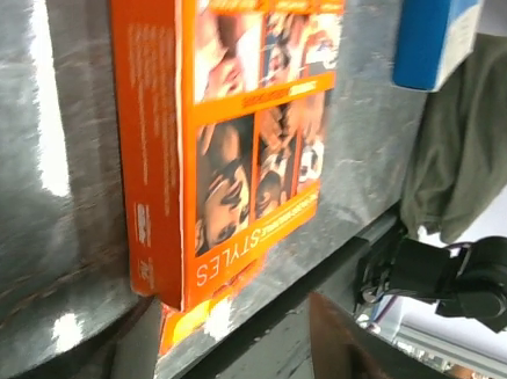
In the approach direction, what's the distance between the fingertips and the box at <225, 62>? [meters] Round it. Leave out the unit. 0.04
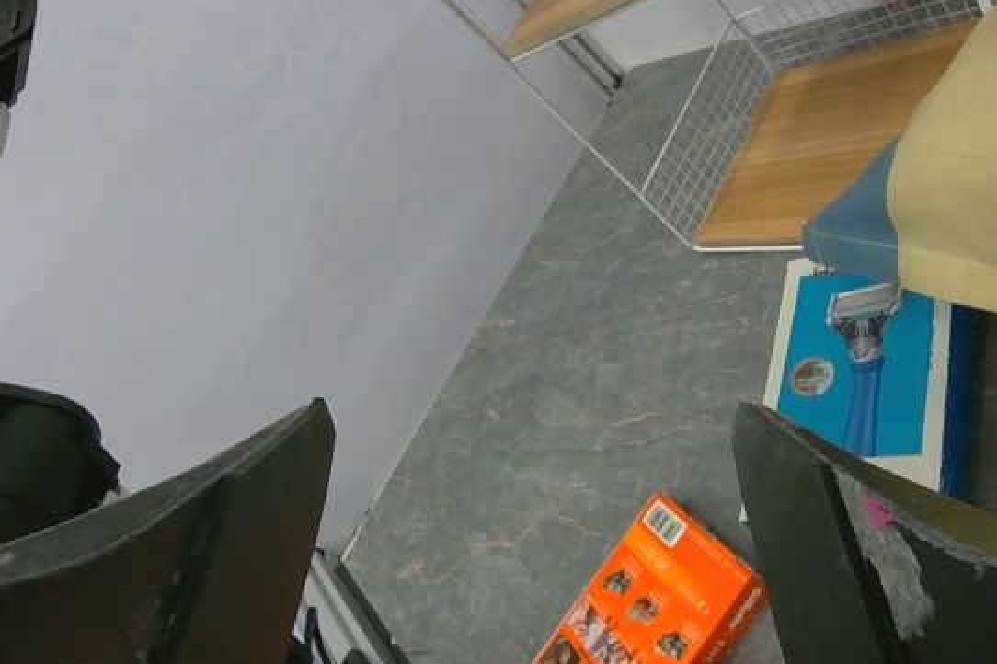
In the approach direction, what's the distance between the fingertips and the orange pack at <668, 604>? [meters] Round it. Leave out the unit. 0.07
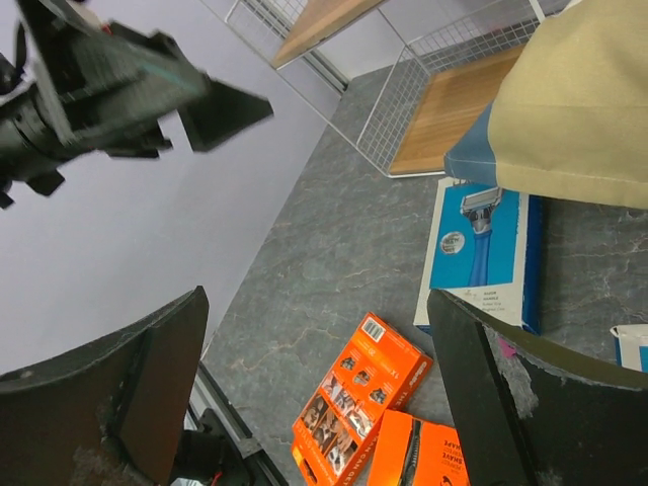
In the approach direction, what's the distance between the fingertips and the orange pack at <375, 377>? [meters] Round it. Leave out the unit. 0.09
